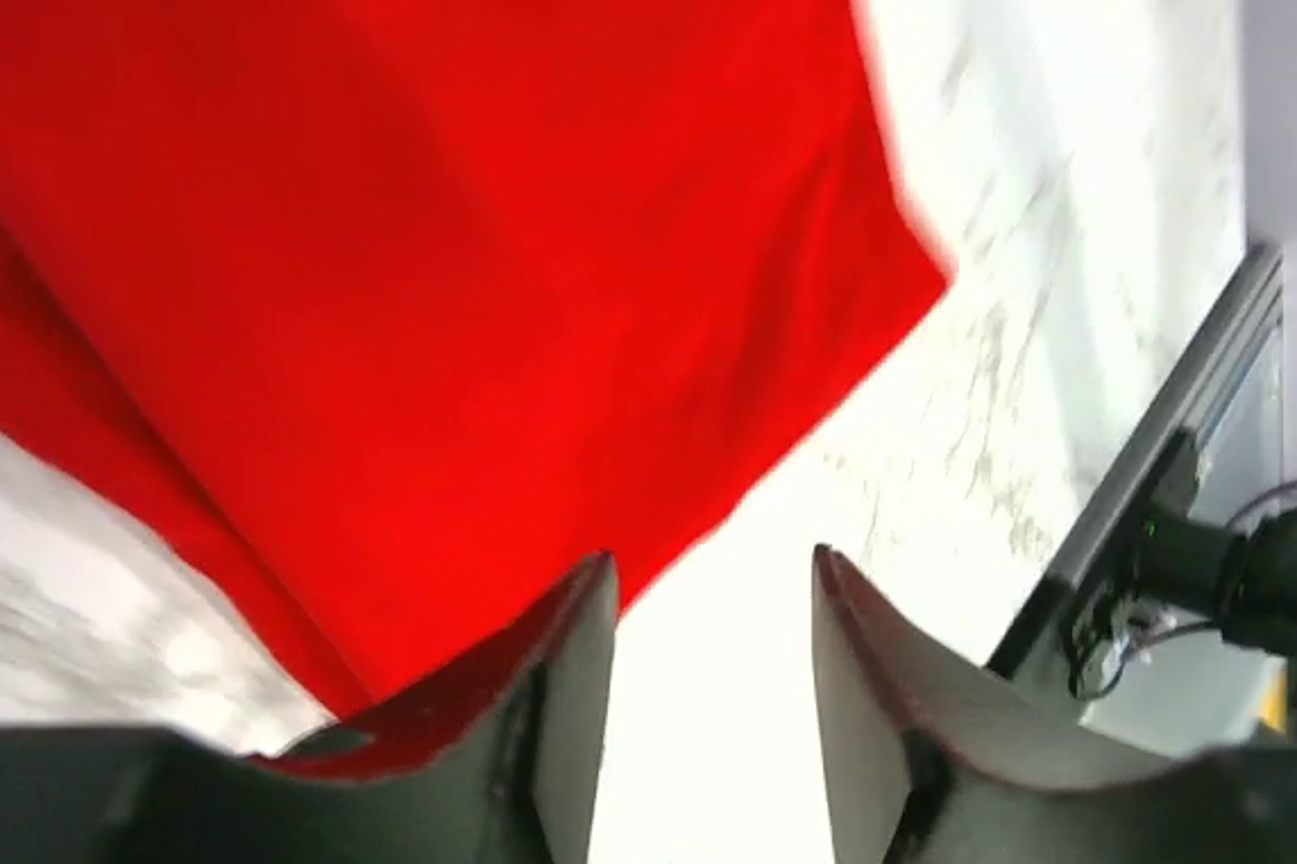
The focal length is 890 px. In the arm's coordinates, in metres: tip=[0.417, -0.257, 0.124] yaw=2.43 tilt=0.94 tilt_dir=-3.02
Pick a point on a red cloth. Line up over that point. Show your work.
Red cloth: pixel (456, 239)
Going straight down, the gripper lands at: (431, 460)
Offset right in the image ~ 0.010 m
Offset up in the image ~ 0.055 m
Image right, in the arm's axes = (cos(yaw), sin(yaw)) = (cos(2.43), sin(2.43)) = (-0.757, 0.653)
Image up, in the arm's axes = (-sin(yaw), cos(yaw)) = (-0.653, -0.757)
Move = offset right * image right + offset up * image up = 0.010 * (-0.757, 0.653) + 0.055 * (-0.653, -0.757) = (-0.043, -0.035) m
Target = tip + move = (0.417, -0.257) + (-0.043, -0.035) = (0.374, -0.292) m
Length of the move = sqrt((-0.043)**2 + (-0.035)**2) = 0.055 m
Lined up to begin with (within 0.02 m)? 0.055 >= 0.02, so no
